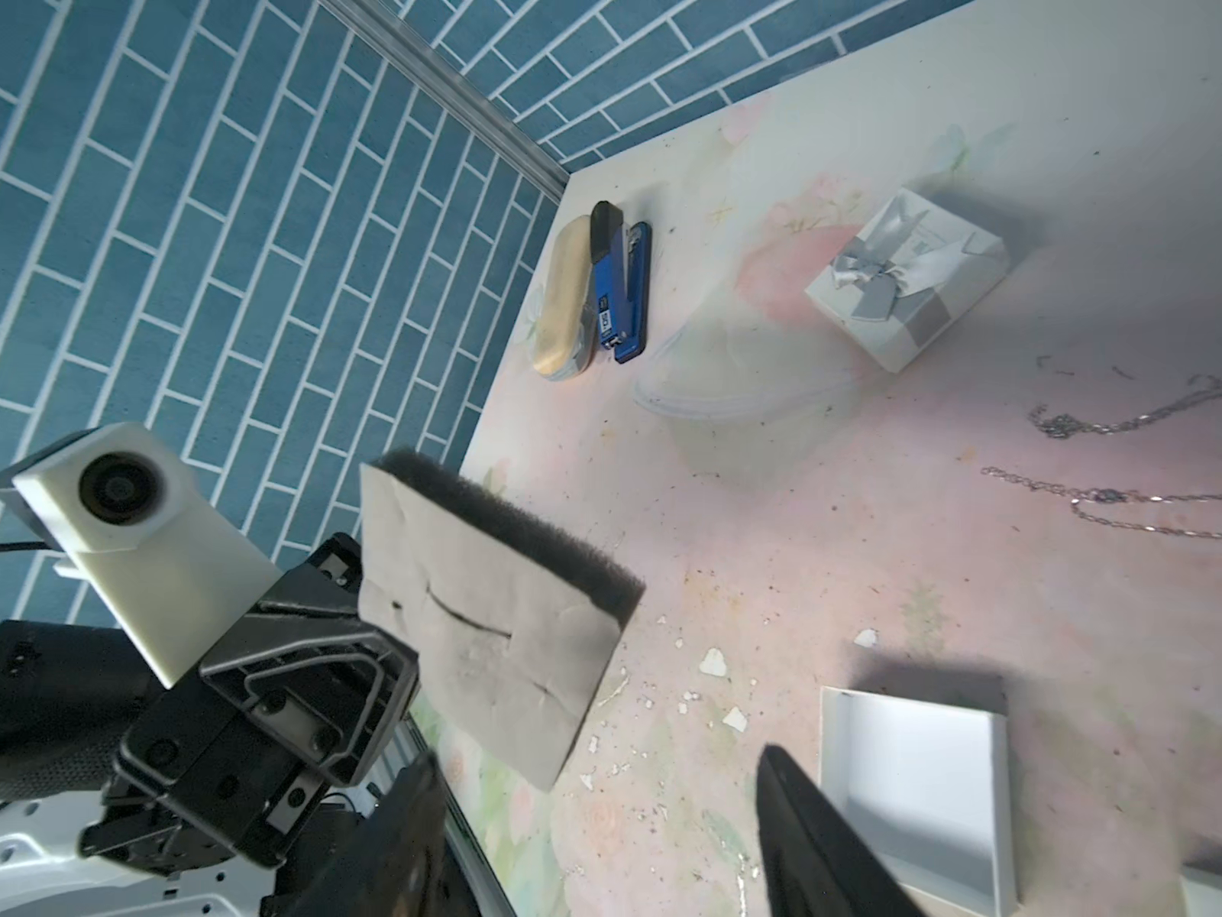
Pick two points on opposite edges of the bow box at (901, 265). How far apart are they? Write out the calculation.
Real size: about 7.5 cm
Edge pixels: (863, 228), (957, 318)
Size in pixels = sqrt((957 - 863)^2 + (318 - 228)^2) = 130 px
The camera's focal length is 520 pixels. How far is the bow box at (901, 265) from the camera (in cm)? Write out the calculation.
Distance from the camera = focal length * real size / size in pixels = 520 * 7.5 / 130 = 30.0 cm
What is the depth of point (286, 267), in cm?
61.4
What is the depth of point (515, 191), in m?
0.749
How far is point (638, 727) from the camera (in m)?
0.380
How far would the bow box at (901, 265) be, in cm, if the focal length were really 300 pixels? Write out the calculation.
Distance from the camera = focal length * real size / size in pixels = 300 * 7.5 / 130 = 17.3 cm
